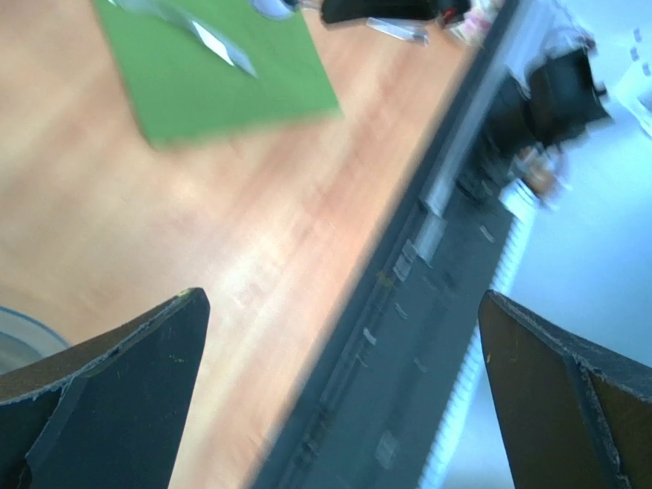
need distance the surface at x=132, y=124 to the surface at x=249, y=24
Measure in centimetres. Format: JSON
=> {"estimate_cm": 15.9}
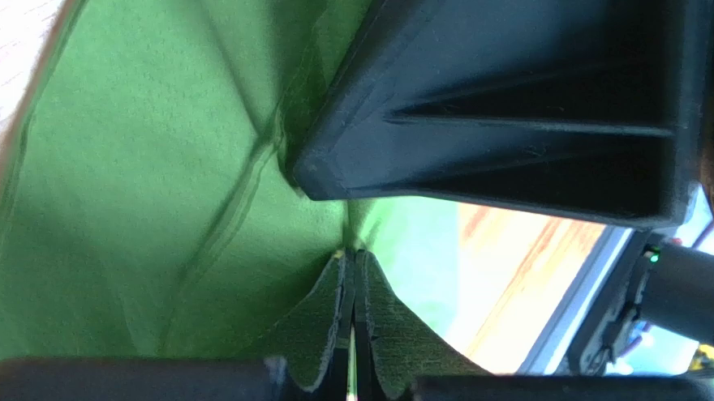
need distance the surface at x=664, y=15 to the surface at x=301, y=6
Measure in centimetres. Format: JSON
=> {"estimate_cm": 7.5}
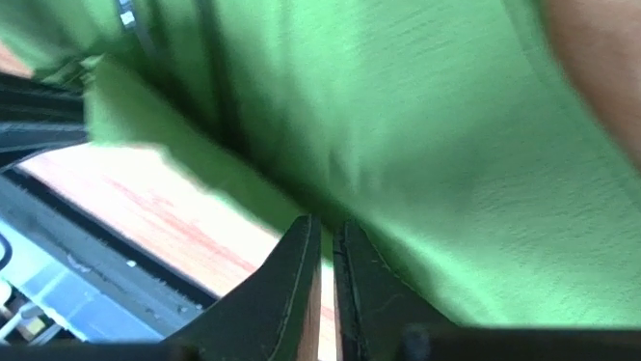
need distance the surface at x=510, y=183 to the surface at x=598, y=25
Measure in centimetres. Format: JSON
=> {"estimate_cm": 3.7}
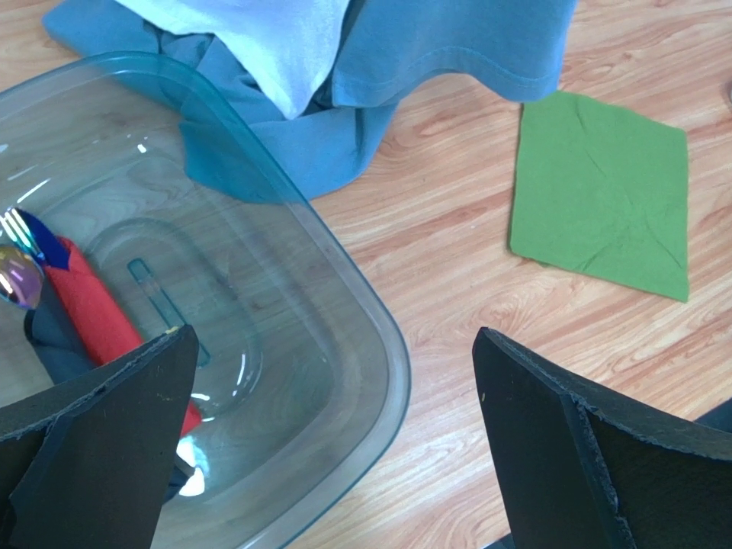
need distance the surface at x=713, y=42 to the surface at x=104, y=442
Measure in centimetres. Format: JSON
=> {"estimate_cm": 77.5}
